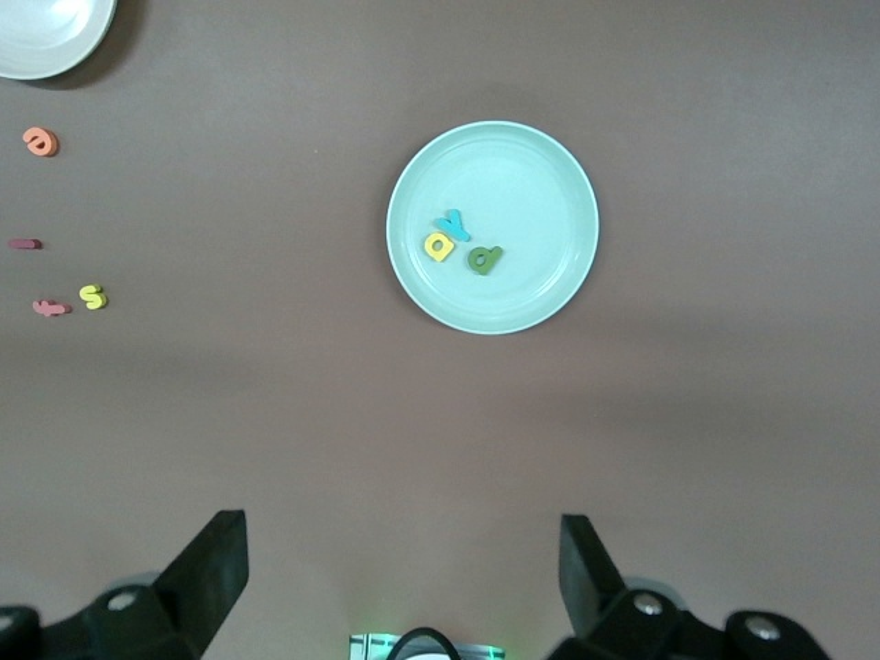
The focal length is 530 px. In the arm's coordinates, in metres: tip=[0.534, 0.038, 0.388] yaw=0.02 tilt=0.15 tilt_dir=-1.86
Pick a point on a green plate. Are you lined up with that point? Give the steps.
Green plate: at (542, 187)
Spot straight below the gripper: (445, 295)
Error right in the picture ≈ 0.093 m
Error up in the picture ≈ 0.104 m
Picture right, in the arm's axes = (cos(yaw), sin(yaw)) = (cos(0.02), sin(0.02)) = (1.000, 0.020)
Picture up, in the arm's axes = (-sin(yaw), cos(yaw)) = (-0.020, 1.000)
Move = error right × picture right + error up × picture up = 0.093 × (1.000, 0.020) + 0.104 × (-0.020, 1.000) = (0.091, 0.106) m
Goal = tip + move = (0.534, 0.038) + (0.091, 0.106) = (0.625, 0.144) m
Distance to move = √(0.091² + 0.106²) = 0.140 m
Lined up (within 0.02 m)? 0.140 ≥ 0.02, so no
